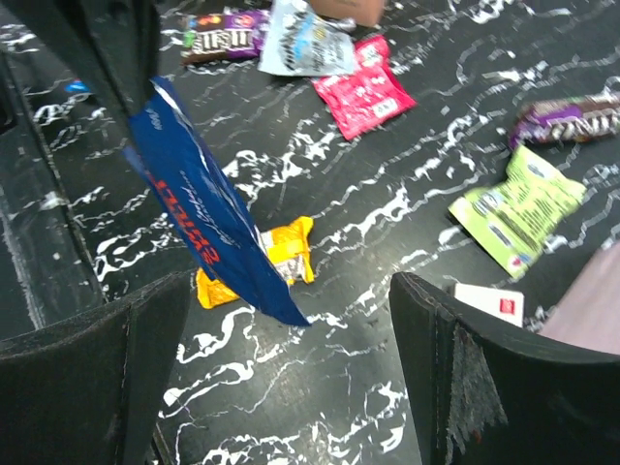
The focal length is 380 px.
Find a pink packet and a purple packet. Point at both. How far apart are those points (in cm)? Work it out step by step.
Pink packet: at (362, 99), depth: about 40.3 cm
Purple packet: at (220, 36), depth: about 43.4 cm
Gap across the image: about 18.0 cm
Depth gap = 43.4 - 40.3 = 3.1 cm
Straight-line distance = sqrt(gap across the image^2 + depth gap^2) = sqrt(18.0^2 + 3.1^2) = 18.3 cm
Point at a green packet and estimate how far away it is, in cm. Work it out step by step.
Position in the image: (511, 217)
Opposite edges: (481, 245), (557, 169)
Size in pixels = sqrt((557 - 481)^2 + (245 - 169)^2) = 107 px
Physical size: about 10.1 cm
Depth = focal length * physical size / size in pixels = 380 * 10.1 / 107 = 35.9 cm
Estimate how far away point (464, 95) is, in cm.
39.9
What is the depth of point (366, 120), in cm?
39.9
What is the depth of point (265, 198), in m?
0.40
